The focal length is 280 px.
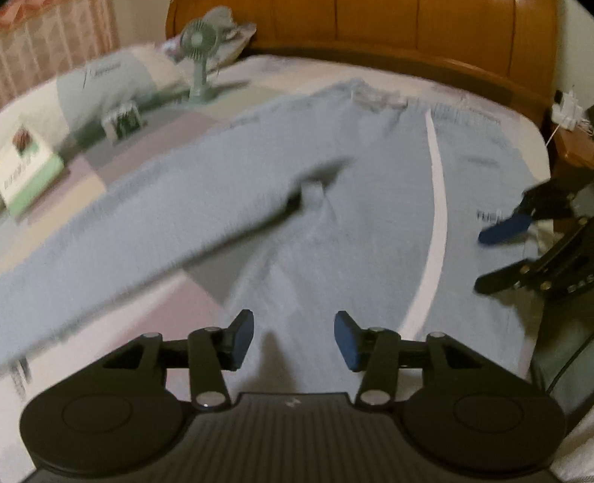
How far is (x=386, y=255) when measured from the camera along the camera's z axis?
0.225 m

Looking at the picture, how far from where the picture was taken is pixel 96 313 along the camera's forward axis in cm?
21.1

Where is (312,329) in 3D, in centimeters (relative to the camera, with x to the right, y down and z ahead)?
(1.1, 6.1, 18.8)

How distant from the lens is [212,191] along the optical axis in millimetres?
306

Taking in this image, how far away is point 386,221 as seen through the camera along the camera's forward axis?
0.251 m

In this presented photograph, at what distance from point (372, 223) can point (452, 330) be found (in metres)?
0.120

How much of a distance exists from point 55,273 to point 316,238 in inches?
12.34

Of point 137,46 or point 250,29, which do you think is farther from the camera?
point 250,29

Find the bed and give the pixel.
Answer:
(521,122)

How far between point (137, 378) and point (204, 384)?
0.018 meters

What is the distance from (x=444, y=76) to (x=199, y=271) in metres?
0.731

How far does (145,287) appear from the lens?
228 millimetres

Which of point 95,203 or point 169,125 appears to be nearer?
point 95,203

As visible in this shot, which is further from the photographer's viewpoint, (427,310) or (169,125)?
(169,125)

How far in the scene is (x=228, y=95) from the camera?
0.576 metres

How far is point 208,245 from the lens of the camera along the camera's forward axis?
243 mm

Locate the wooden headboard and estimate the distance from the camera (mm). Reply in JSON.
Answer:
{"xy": [371, 27], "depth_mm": 609}

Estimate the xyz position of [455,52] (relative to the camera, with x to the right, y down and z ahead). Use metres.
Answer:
(0.404, -0.486, 0.507)

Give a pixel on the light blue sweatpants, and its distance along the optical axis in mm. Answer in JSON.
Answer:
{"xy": [258, 177], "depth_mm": 312}

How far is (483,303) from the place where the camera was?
0.183m
